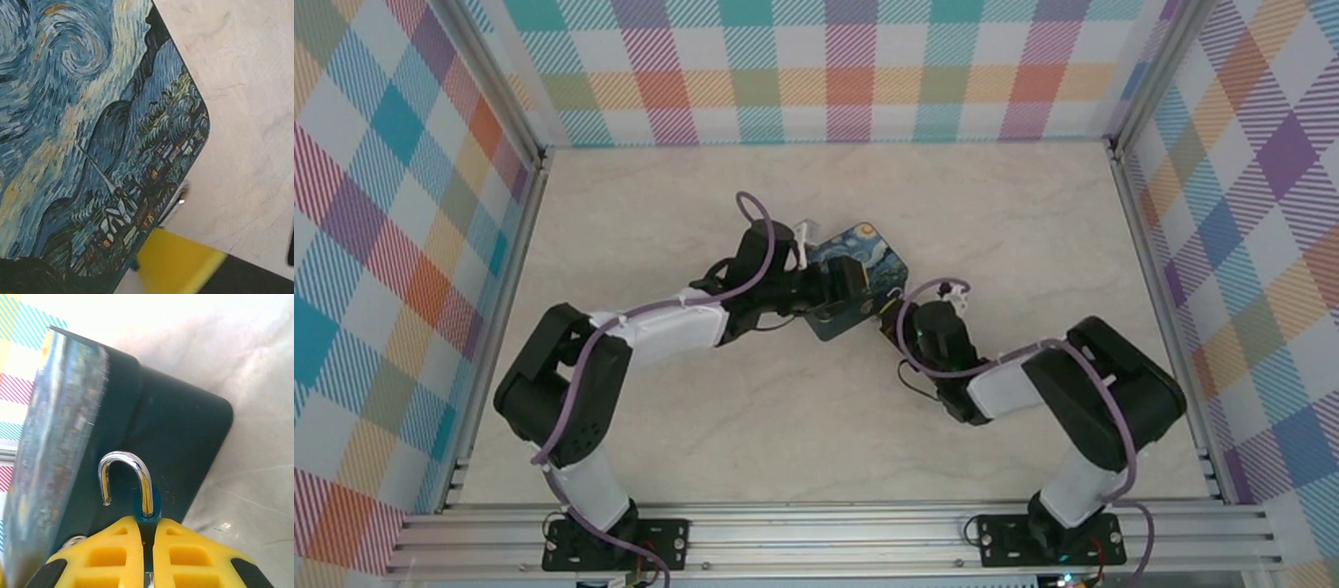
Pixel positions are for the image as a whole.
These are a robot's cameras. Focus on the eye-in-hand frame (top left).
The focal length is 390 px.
camera depth of the surface at (59, 277) (cm) = 11.6
the surface at (142, 10) observed depth (cm) = 16.1
nearer to lens (the surface at (201, 255) / the surface at (123, 229)) = surface at (123, 229)
the surface at (59, 277) to the surface at (123, 229) dist (cm) = 3.0
nearest pick (the surface at (219, 163), the surface at (97, 98)) = surface at (97, 98)
viewer distance to the surface at (86, 161) (cm) = 12.9
